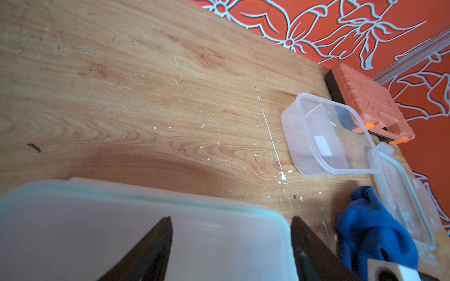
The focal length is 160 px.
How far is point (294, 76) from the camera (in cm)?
41.4
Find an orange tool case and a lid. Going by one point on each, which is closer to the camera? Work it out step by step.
Orange tool case: at (355, 91), depth ≈ 41.0 cm
Lid: at (72, 224), depth ≈ 13.4 cm
Compare the depths: 13.4 < 41.0
Closer to the camera: lid
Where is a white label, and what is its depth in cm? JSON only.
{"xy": [321, 141], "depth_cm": 34.6}
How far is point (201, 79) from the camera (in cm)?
26.7
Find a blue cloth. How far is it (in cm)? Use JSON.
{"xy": [374, 237], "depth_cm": 21.9}
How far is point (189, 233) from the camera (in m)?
0.168
